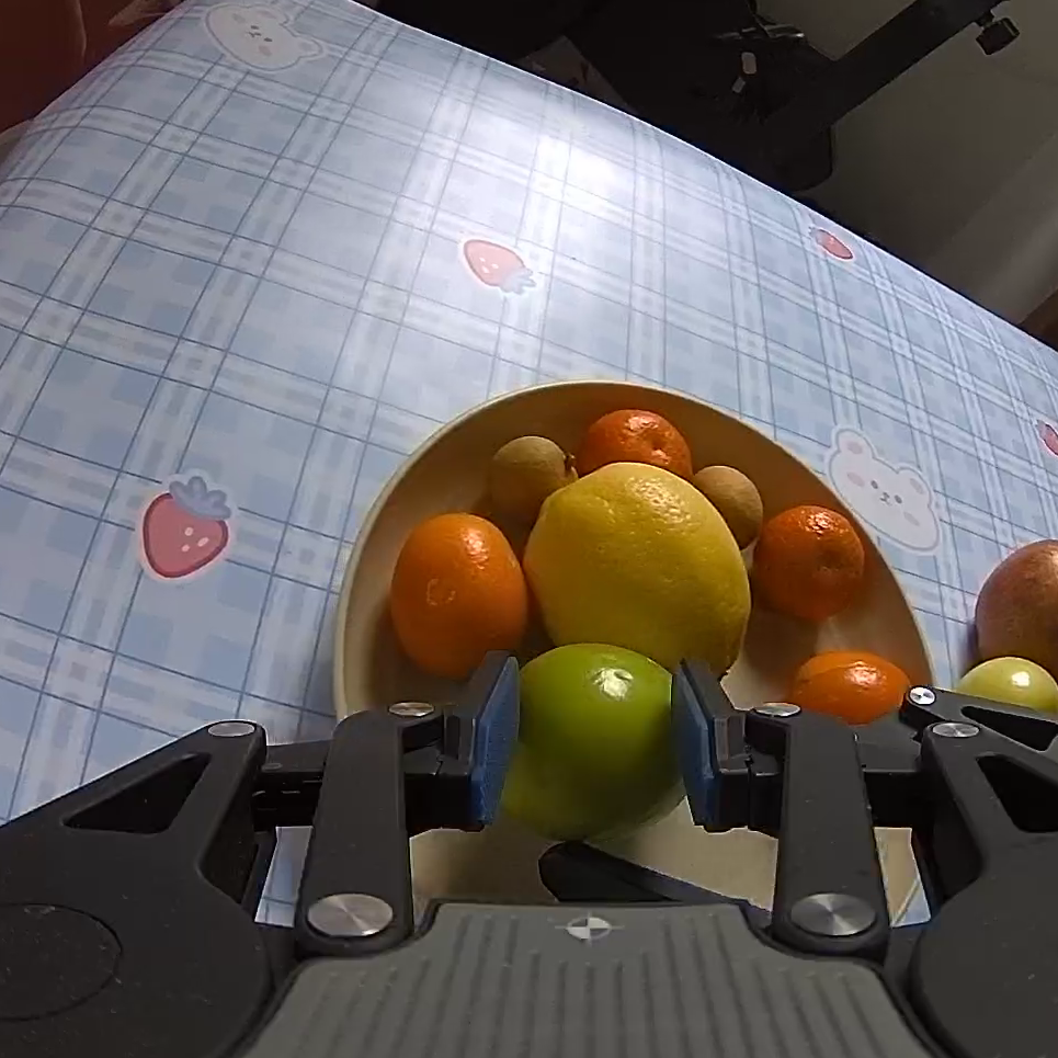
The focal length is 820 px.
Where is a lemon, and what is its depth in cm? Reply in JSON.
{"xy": [628, 560], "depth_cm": 19.5}
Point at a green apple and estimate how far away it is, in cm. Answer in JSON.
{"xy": [592, 769], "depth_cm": 14.5}
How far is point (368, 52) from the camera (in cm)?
34.6
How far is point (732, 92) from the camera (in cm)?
90.0
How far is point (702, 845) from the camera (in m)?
0.216
